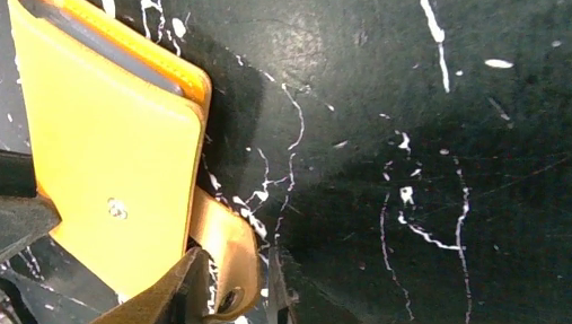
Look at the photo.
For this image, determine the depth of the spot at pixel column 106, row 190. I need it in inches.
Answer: 6 inches.
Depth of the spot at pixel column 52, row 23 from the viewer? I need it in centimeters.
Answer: Depth: 14 centimeters.
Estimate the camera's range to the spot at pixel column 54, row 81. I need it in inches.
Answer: Estimated at 6 inches.
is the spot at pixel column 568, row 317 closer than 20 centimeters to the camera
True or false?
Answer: True
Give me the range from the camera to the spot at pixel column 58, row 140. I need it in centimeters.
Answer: The spot at pixel column 58, row 140 sits about 16 centimeters away.
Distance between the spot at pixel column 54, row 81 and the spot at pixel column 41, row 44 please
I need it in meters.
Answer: It's about 0.01 meters.
